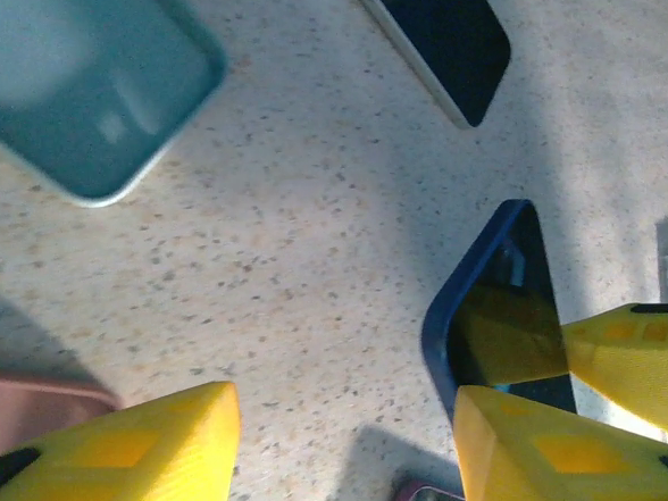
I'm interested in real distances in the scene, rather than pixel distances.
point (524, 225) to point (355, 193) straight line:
79 mm
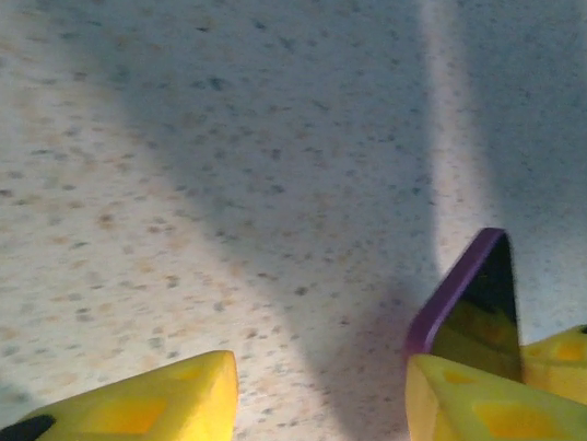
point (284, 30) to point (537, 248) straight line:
196 mm
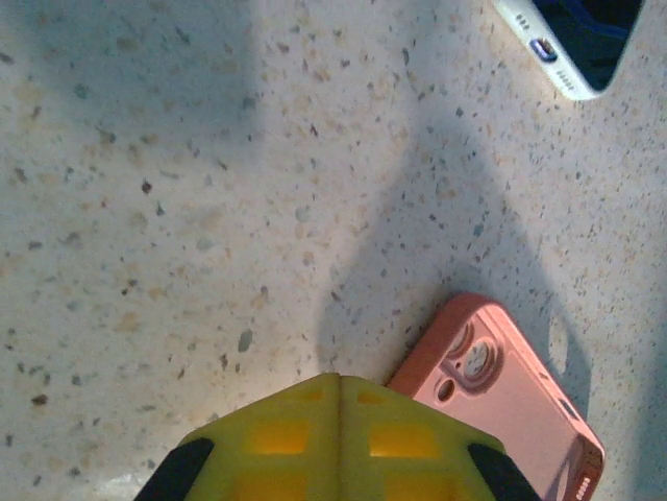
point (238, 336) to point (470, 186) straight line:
86 mm
